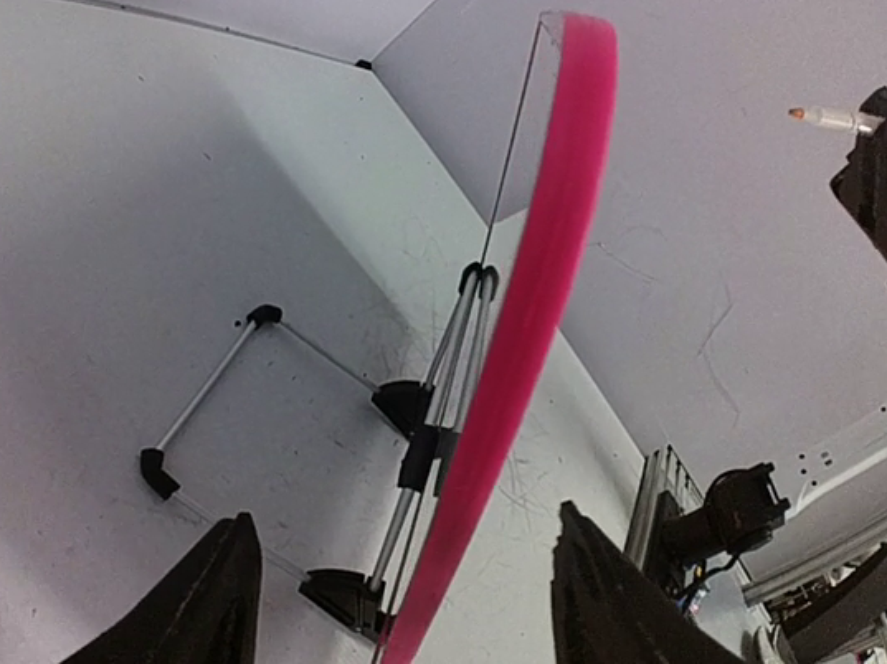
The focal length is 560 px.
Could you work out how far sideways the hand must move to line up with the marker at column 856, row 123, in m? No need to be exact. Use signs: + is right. 0.18
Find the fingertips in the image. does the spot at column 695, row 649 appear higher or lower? lower
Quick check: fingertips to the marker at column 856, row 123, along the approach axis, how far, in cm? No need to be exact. 12
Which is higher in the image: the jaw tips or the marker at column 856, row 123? the marker at column 856, row 123
